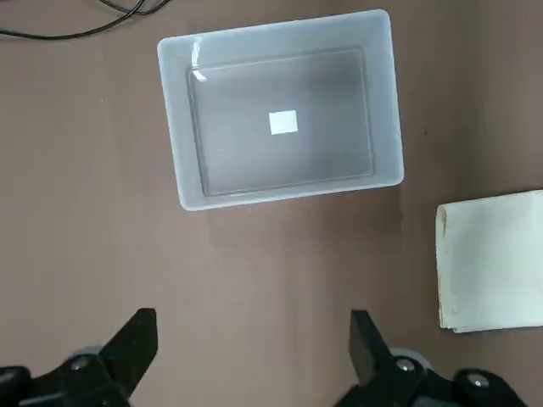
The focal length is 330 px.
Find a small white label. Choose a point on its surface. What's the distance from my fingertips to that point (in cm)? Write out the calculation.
Where the fingertips would meet: at (255, 315), depth ≈ 15.6 cm
Small white label: at (283, 122), depth ≈ 56.2 cm
Ahead = object depth - fingertip depth = 56.2 - 15.6 = 40.6 cm
Right of the fingertips ≈ 2.7 cm
Down from the fingertips ≈ -19.7 cm
Distance = √(ahead² + right² + down²) = √(40.6² + 2.7² + (-19.7)²) = 45.2 cm
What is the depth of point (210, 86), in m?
0.557
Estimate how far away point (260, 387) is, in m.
0.602
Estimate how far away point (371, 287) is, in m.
0.584
